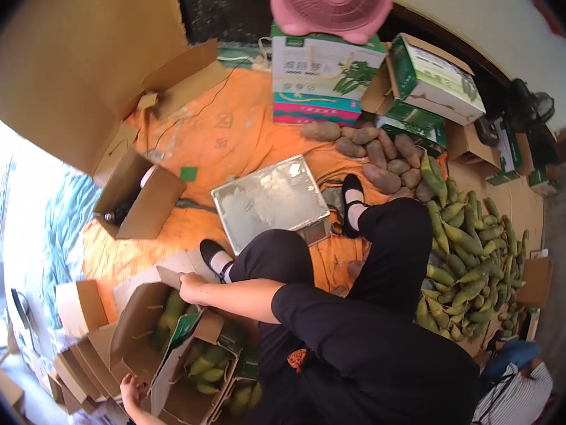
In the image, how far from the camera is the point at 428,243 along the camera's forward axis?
36.5 cm

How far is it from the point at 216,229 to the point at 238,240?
13.8 cm

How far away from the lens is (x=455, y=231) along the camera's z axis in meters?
0.697

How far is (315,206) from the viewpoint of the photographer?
70.4 cm

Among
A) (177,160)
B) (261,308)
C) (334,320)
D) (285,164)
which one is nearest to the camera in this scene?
(334,320)

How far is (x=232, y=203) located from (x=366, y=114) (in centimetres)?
68.8

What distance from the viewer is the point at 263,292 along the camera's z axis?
0.301 metres

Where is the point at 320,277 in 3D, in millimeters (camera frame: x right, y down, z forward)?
(136, 240, 766)

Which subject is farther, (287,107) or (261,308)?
(287,107)

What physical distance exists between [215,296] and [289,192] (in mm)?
436

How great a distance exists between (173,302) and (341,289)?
0.596 meters

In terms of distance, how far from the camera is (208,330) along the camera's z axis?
0.501 m

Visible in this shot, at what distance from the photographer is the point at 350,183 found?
809 mm

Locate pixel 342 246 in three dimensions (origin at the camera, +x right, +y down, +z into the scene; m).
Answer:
(0.220, 0.125, 0.780)

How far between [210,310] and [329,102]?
0.813 m

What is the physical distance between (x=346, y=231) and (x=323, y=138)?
365 mm

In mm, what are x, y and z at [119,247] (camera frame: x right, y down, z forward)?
(-711, 153, 737)

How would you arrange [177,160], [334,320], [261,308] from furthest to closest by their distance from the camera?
[177,160] > [261,308] > [334,320]

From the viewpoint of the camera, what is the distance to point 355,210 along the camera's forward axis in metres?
0.718

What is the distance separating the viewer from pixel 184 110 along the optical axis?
2.823 ft

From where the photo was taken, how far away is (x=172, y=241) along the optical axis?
75.5 cm
